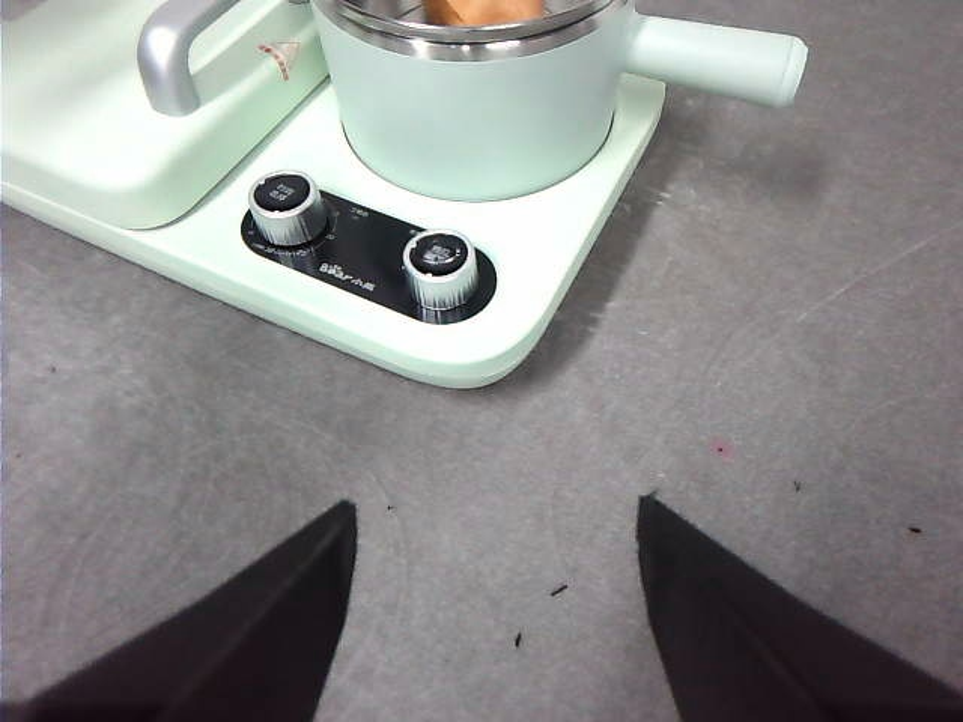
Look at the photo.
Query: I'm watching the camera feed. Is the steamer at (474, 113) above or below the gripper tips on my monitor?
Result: Above.
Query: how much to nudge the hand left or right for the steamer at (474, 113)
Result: Left: 0.9 centimeters.
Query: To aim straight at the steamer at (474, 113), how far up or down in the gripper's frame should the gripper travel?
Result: Up: 6.5 centimeters.
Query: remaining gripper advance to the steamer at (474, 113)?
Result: Roughly 22.0 centimeters.
